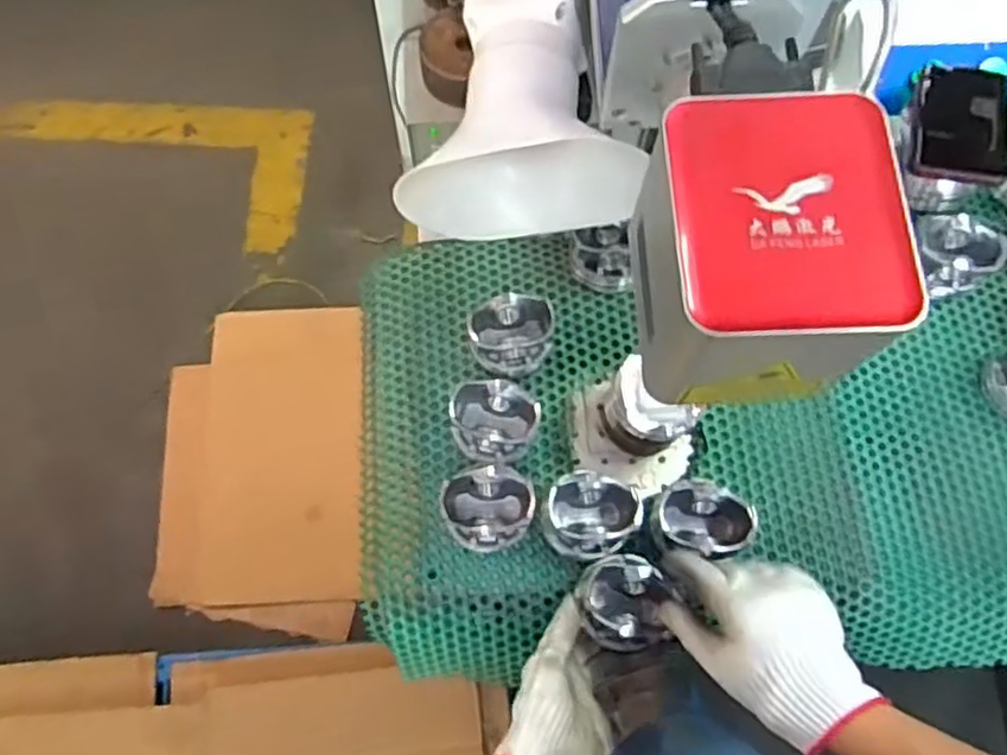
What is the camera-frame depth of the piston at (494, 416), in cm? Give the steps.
Edges: (449, 418), (540, 418)
Physical size parallel to the image plane ≈ 7.8 cm
Apparent size = 540 - 449 = 91 px
Focal length ≈ 770 px
Depth = focal length * physical size / apparent size = 770 * 7.8 / 91 = 66.0 cm
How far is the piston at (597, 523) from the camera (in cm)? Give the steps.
Edges: (541, 517), (642, 517)
Physical size parallel to the image plane ≈ 8.4 cm
Apparent size = 642 - 541 = 101 px
Depth = focal length * physical size / apparent size = 770 * 8.4 / 101 = 64.0 cm
